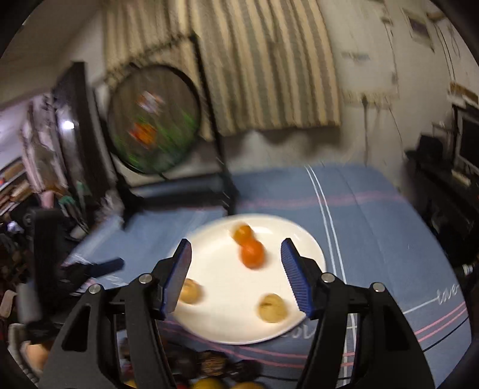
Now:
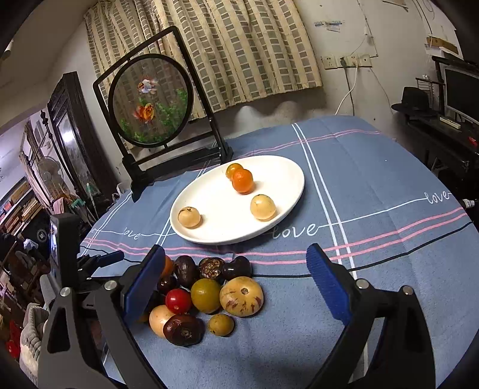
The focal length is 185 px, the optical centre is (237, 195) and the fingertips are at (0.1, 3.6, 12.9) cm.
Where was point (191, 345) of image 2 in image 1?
out of view
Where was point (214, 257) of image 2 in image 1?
[217, 352]
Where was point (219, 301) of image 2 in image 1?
out of view
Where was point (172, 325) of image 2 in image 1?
out of view
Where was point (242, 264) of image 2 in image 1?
[246, 368]
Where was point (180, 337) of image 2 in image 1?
out of view
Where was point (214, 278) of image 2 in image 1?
[216, 376]
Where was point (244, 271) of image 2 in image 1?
[249, 375]
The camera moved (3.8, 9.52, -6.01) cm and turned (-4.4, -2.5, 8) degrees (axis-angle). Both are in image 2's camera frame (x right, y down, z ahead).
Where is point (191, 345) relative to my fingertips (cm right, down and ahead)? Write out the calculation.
Match in image 1: out of view, so can't triangulate
Estimated depth ≈ 14.8 cm
Right of the camera ≈ -5.1 cm
Down from the camera ≈ 16.5 cm
From the fingertips = (right, down, depth) - fingertips = (-5.1, 16.5, 14.8) - (0.1, 3.6, 12.9) = (-5.2, 12.9, 1.9) cm
Between the fingers? no
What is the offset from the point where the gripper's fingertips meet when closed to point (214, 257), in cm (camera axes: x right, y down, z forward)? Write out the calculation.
Match in image 1: (217, 352)
Lens distortion: too large to triangulate
Estimated depth ≈ 23.4 cm
Right of the camera ≈ -3.0 cm
Down from the camera ≈ 8.3 cm
From the fingertips = (right, down, depth) - fingertips = (-3.0, 8.3, 23.4) - (0.1, 3.6, 12.9) = (-3.1, 4.7, 10.5) cm
Between the fingers? no
